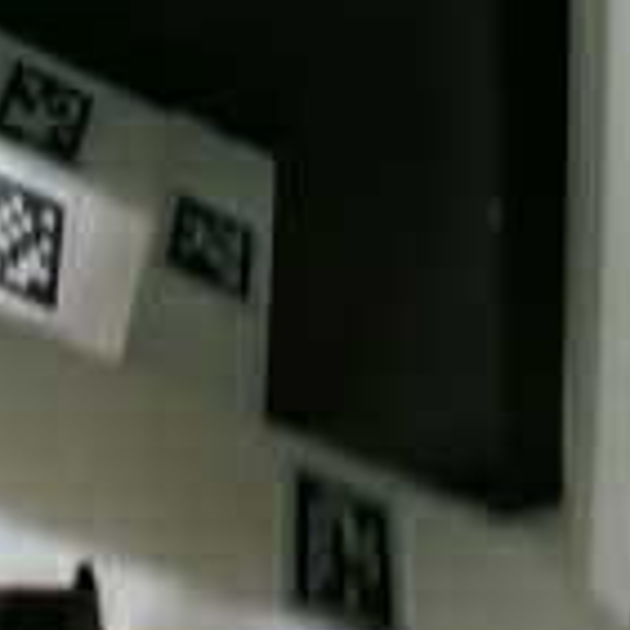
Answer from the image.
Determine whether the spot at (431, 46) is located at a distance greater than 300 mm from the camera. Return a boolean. false
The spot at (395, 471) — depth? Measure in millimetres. The spot at (395, 471) sits about 246 mm away.
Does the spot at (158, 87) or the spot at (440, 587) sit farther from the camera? The farther one is the spot at (158, 87).
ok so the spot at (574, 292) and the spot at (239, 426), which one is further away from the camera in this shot Farther: the spot at (574, 292)
